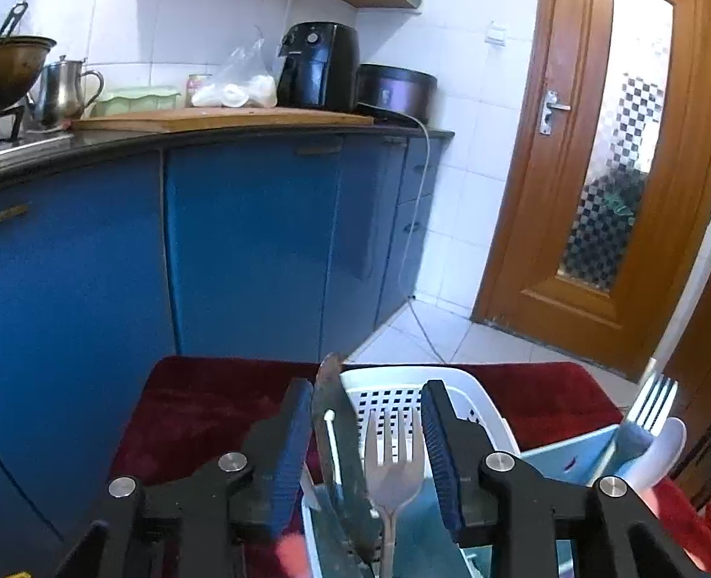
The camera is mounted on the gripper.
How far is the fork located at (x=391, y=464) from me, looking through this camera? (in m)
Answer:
0.144m
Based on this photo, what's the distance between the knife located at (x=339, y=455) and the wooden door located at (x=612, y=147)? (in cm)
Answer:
151.8cm
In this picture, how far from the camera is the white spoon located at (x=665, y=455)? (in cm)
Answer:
15.9cm
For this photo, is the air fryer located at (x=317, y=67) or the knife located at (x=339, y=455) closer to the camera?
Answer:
The knife
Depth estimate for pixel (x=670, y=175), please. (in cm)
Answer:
102.5cm
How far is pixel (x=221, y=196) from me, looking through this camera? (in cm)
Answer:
58.3cm
